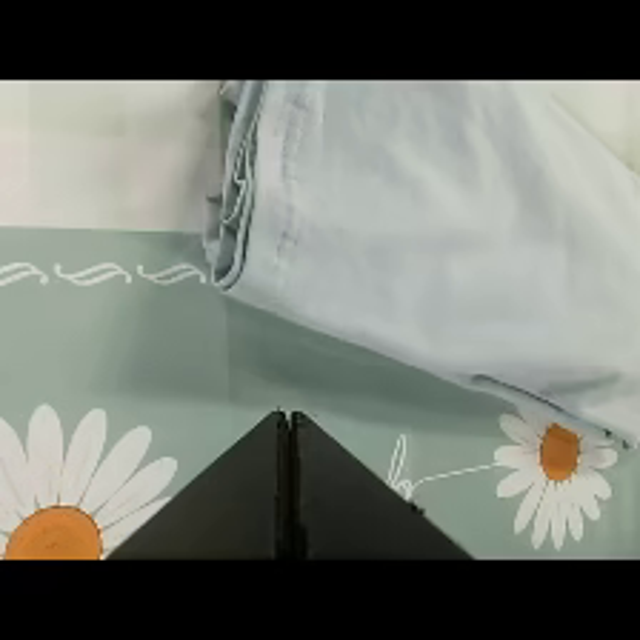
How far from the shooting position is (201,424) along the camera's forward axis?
317 mm

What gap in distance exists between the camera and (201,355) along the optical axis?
1.041 feet

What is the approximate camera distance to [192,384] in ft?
1.03

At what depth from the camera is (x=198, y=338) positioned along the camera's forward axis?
12.47 inches

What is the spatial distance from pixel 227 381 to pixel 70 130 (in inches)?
5.11

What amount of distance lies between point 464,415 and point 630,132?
251mm

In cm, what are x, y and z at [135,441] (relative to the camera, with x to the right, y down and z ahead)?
(-7.1, 4.8, 30.1)

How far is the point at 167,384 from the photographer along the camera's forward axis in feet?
1.01

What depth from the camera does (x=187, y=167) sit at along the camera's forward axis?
314mm

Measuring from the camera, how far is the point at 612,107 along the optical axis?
47.8cm

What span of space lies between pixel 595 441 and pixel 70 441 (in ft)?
1.15

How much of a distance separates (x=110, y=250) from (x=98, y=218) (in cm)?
1.4

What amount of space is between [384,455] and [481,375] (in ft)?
0.28

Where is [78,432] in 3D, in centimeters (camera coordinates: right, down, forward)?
(-9.2, 4.3, 28.8)

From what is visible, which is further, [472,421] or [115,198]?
[472,421]

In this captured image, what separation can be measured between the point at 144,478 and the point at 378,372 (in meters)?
0.14

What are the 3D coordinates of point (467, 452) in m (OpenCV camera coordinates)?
(0.100, 0.072, 0.404)

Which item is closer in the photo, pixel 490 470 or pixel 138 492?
pixel 138 492

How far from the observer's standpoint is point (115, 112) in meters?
0.30

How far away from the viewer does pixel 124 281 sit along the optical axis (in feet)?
0.98

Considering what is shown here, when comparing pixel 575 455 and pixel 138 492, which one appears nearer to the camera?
pixel 138 492
